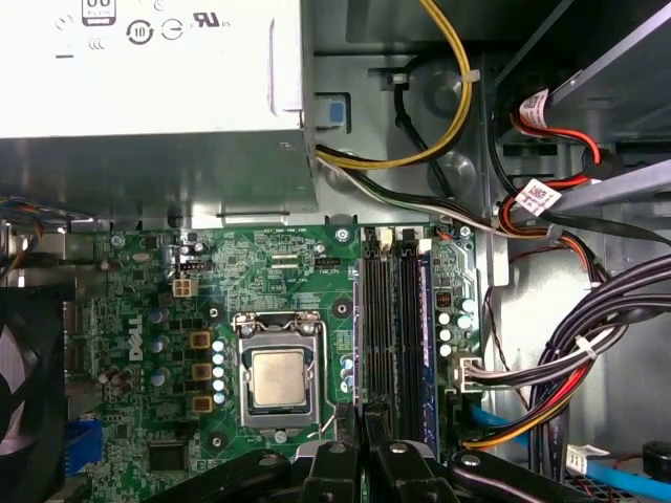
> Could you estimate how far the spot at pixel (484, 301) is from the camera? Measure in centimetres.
~25.5 cm
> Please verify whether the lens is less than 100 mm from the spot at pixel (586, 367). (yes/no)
no
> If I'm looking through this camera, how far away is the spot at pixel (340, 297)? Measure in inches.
~9.7 in
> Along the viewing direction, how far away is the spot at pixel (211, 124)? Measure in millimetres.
~105 mm
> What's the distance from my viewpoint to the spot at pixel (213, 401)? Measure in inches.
~9.4 in
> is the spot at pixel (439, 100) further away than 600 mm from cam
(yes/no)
no
